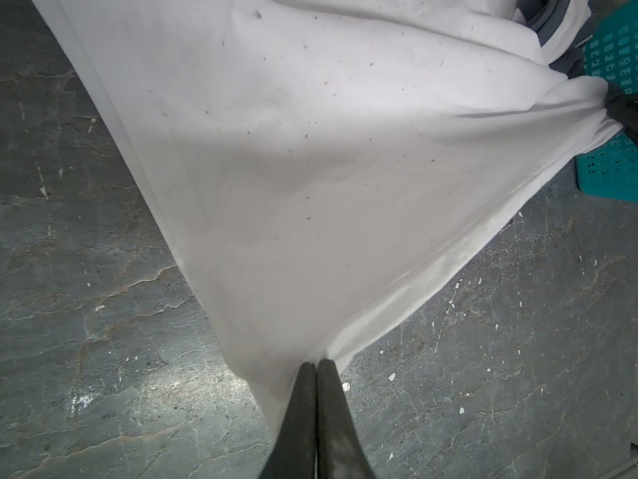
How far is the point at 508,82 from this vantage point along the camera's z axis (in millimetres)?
238

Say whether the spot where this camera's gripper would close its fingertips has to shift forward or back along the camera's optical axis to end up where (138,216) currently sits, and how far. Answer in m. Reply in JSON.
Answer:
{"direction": "forward", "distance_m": 0.071}

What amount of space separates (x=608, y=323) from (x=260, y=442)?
572 mm

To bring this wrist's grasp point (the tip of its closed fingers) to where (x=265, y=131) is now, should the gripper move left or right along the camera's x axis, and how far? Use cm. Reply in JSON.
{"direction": "left", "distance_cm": 3.6}

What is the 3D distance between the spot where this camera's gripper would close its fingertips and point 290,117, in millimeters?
153

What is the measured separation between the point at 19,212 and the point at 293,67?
174 millimetres

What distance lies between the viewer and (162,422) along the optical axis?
0.588 ft

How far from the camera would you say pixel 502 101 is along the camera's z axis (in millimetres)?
239

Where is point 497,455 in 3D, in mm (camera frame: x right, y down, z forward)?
(214, 242, 332)

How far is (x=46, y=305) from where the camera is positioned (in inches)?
5.96

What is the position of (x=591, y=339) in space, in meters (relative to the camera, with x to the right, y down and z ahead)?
(0.424, 0.145, 0.424)

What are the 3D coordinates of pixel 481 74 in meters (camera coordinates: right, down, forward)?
(0.135, -0.129, 0.220)

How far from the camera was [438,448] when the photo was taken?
0.948 feet

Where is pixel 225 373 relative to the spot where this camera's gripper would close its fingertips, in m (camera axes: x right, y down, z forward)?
(-0.066, 0.042, 0.098)

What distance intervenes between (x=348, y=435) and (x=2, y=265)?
19.5 centimetres

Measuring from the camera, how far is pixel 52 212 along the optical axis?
0.149 metres

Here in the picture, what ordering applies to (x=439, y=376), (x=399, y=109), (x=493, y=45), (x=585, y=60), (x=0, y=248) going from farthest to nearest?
(x=585, y=60), (x=439, y=376), (x=493, y=45), (x=399, y=109), (x=0, y=248)

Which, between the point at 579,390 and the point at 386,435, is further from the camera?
the point at 579,390

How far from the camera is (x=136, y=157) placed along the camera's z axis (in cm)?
16.2

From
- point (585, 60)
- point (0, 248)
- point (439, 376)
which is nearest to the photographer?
point (0, 248)

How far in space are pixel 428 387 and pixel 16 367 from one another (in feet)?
1.035

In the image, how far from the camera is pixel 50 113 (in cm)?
14.6

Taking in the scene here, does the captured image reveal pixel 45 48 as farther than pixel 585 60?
No

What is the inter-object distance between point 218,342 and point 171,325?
32mm

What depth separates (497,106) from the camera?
0.785 feet

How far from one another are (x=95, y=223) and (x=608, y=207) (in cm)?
65.7

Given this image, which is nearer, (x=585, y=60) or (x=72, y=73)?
(x=72, y=73)
